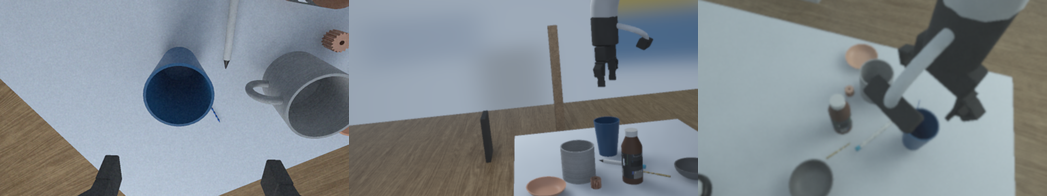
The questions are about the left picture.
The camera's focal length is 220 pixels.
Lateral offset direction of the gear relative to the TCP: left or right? Right
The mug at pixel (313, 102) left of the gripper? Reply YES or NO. NO
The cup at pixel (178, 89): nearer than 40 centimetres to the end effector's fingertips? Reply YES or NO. YES
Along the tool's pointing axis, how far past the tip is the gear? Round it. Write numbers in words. Nineteen centimetres
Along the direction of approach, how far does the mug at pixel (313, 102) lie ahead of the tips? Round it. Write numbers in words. Nineteen centimetres
